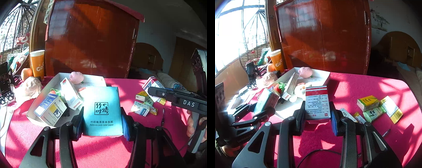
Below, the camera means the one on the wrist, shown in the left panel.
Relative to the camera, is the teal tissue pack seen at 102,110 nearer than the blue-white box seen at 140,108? yes
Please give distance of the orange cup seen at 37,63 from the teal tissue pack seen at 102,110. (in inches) 15
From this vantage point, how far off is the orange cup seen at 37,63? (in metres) 0.28
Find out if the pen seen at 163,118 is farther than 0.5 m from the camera no
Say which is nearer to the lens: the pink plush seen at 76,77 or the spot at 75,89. spot at 75,89
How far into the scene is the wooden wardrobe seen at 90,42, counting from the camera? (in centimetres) 38
